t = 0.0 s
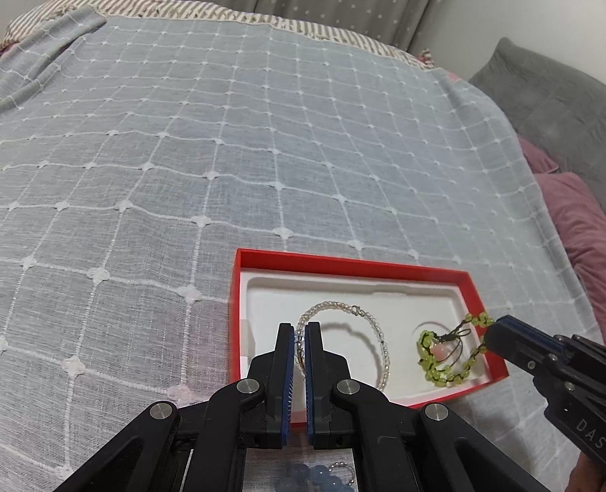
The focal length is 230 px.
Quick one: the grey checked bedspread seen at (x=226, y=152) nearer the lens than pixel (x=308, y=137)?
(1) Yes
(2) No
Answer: (1) Yes
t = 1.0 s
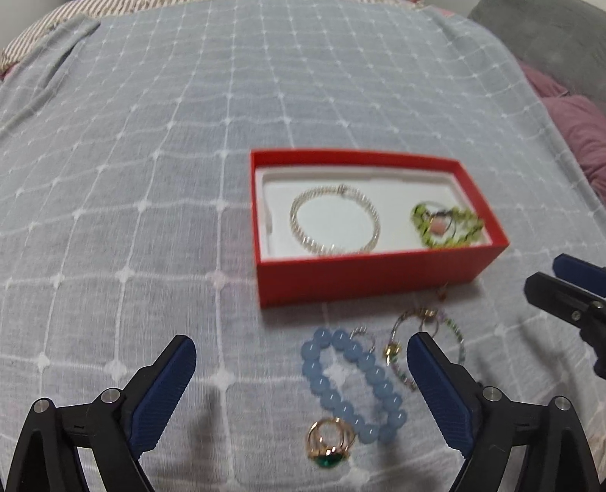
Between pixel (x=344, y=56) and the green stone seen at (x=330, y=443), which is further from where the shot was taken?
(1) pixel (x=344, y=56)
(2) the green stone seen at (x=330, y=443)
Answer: (1) pixel (x=344, y=56)
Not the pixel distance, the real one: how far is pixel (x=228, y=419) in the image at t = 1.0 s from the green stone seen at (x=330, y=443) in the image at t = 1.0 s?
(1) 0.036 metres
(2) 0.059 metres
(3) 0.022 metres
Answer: (2) 0.059 metres
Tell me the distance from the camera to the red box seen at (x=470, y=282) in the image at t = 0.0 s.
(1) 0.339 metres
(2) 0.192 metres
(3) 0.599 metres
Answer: (2) 0.192 metres
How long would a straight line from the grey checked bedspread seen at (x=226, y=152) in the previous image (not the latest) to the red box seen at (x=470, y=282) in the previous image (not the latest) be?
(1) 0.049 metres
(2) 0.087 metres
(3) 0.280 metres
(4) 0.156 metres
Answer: (3) 0.280 metres
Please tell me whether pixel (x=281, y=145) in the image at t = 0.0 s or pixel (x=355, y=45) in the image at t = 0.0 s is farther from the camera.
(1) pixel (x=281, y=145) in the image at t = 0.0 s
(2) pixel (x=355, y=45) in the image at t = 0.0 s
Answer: (2) pixel (x=355, y=45) in the image at t = 0.0 s
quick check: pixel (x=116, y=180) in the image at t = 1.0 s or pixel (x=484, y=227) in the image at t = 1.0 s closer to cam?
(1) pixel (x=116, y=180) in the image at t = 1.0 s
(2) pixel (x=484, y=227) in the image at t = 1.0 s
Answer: (2) pixel (x=484, y=227) in the image at t = 1.0 s
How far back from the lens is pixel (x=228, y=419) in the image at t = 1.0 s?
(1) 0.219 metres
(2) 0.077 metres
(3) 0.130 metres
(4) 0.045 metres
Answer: (3) 0.130 metres
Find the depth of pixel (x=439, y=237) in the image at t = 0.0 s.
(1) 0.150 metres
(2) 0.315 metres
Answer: (2) 0.315 metres
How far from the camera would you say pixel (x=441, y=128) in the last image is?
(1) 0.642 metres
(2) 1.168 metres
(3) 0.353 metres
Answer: (3) 0.353 metres
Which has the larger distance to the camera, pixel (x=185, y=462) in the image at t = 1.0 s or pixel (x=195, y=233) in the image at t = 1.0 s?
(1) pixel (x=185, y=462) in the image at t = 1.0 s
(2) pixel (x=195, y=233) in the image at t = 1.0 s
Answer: (2) pixel (x=195, y=233) in the image at t = 1.0 s
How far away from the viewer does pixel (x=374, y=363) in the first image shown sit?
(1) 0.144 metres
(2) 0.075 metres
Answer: (1) 0.144 metres
